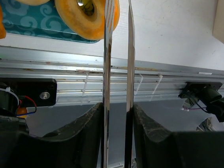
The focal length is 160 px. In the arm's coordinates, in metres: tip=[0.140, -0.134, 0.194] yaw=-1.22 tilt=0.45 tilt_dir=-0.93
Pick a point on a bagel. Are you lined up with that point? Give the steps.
Bagel: at (71, 16)
Spot straight below the gripper: (117, 106)
Offset right in the image: about -0.008 m
Offset up in the image: about 0.042 m
Image right, in the arm's axes = (cos(yaw), sin(yaw)) = (cos(-1.22), sin(-1.22)) = (0.344, -0.939)
Image up, in the arm's axes = (-sin(yaw), cos(yaw)) = (0.939, 0.344)
Move = offset right * image right + offset up * image up = -0.008 * (0.344, -0.939) + 0.042 * (0.939, 0.344) = (0.037, 0.022) m
Target = tip + move = (0.140, -0.134) + (0.037, 0.022) = (0.177, -0.112) m
Distance to move = sqrt(0.037^2 + 0.022^2) = 0.043 m
Lined up (within 0.02 m)? 0.043 >= 0.02, so no
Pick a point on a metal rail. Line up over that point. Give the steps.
Metal rail: at (158, 72)
Spot straight below the gripper: (117, 106)
Offset right in the image: about 0.198 m
Offset up in the image: about -0.151 m, ignoring height (the point only appears above the landing spot because of the viewpoint)
Image right, in the arm's axes = (cos(yaw), sin(yaw)) = (cos(-1.22), sin(-1.22)) = (0.344, -0.939)
Image up, in the arm's axes = (-sin(yaw), cos(yaw)) = (0.939, 0.344)
Move = offset right * image right + offset up * image up = 0.198 * (0.344, -0.939) + (-0.151) * (0.939, 0.344) = (-0.074, -0.238) m
Target = tip + move = (0.140, -0.134) + (-0.074, -0.238) = (0.066, -0.372) m
Distance to move = sqrt((-0.074)^2 + (-0.238)^2) = 0.249 m
Lined up already (within 0.02 m)? 0.249 >= 0.02, so no
